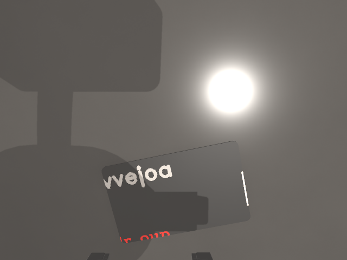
- For this image, determine the depth of the card at (177,192). Report lengths in cm. No need to be exact. Digits only.
= 17
- Tell me how far it is between the card at (177,192) and the point at (321,254). Report lengths in cm. No need to be exact. Digits only.
= 10
- Which of the point at (321,254) or the point at (259,4) is the shorter distance from the camera?
= point at (259,4)
- So how far away from us is the point at (263,30) in this picture in cm? No need to be exact. Digits only.
= 15
- Quick one: depth of the point at (109,1) in cm? No need to be exact. Digits only.
= 15
- So how far is the point at (216,41) from the point at (259,4) in cm? No need to be exact. Digits only.
= 3
- What depth would a depth sensor at the camera report for the point at (165,167) in cm? No need to be exact. Digits only.
= 16
